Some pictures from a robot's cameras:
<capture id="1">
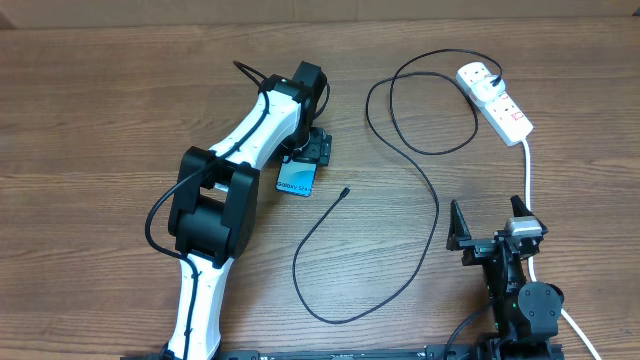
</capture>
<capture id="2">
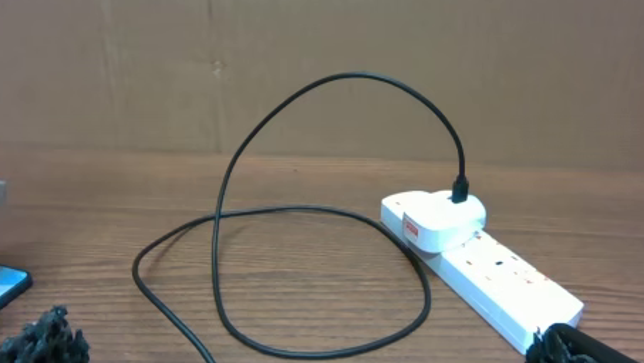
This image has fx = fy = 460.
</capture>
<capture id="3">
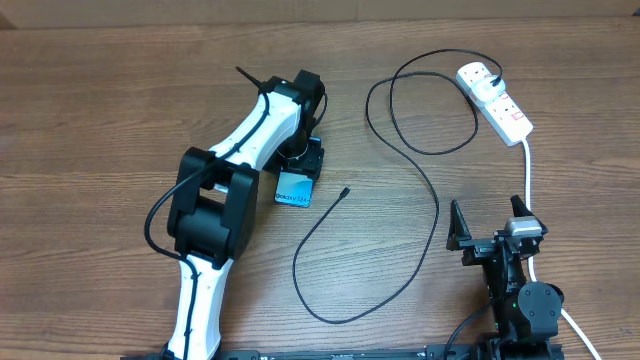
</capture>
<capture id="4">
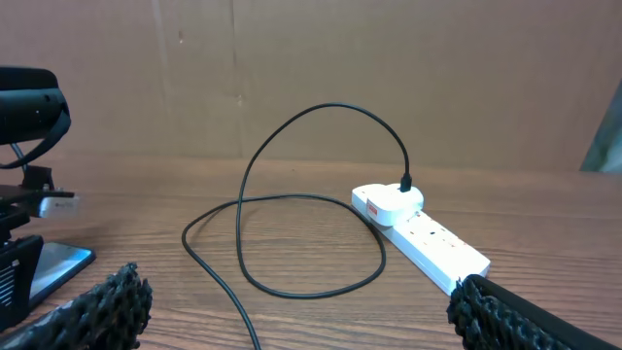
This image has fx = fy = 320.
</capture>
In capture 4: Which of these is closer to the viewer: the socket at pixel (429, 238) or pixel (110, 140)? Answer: The socket at pixel (429, 238)
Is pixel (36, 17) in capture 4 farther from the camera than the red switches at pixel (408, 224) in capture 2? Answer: Yes
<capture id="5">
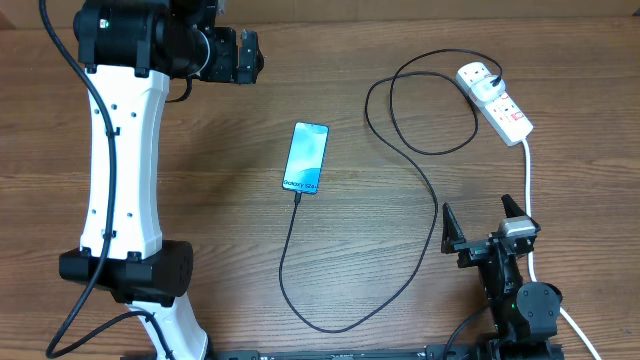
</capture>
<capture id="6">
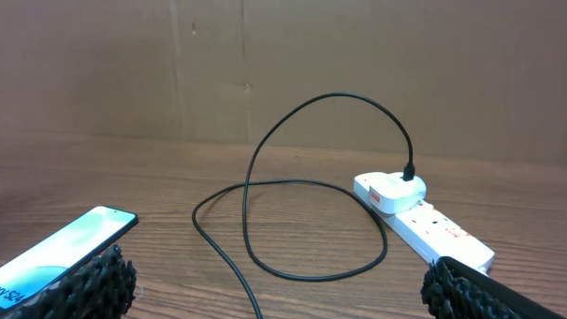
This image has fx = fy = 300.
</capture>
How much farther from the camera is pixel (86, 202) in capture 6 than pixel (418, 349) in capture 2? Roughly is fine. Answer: 12 cm
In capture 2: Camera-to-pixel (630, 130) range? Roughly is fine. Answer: Approx. 60 cm
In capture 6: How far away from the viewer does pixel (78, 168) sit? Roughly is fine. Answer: Approx. 55 cm
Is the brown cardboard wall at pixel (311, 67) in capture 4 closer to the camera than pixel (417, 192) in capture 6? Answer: No
